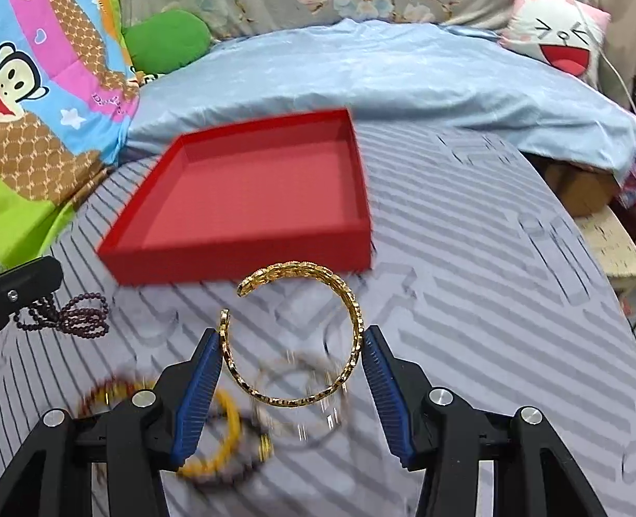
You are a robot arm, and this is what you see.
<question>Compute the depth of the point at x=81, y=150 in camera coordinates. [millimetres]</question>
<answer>Approximately 468 mm.</answer>
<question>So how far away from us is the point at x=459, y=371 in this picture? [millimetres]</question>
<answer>I'd estimate 187 mm.</answer>
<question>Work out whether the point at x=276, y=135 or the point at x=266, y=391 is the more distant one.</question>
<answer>It would be the point at x=276, y=135.</answer>
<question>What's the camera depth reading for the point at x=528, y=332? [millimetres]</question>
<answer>Looks like 194 mm.</answer>
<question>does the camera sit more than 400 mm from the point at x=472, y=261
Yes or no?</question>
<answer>No</answer>
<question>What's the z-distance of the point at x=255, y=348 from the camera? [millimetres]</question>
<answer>Maybe 219 mm.</answer>
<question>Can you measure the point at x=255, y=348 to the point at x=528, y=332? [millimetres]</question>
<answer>Looks like 200 mm.</answer>
